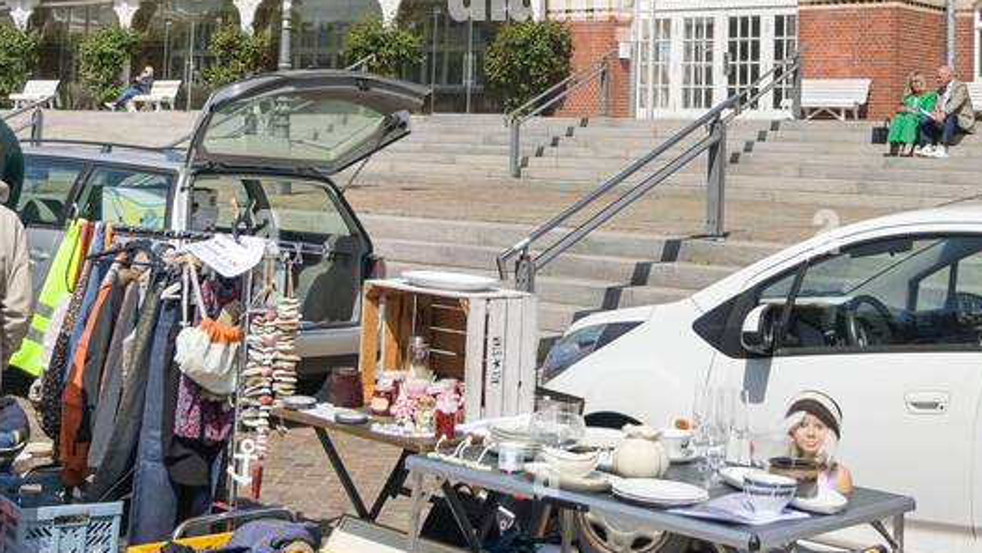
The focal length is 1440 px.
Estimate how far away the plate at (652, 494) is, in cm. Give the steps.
Edges: (609, 483), (706, 499)
Actual size ~ 31.3 cm
Size in the image = sqrt((706 - 609)**2 + (499 - 483)**2) = 98 px
Depth = focal length * actual size / size in the image = 1440 * 31.3 / 98 = 459.9 cm
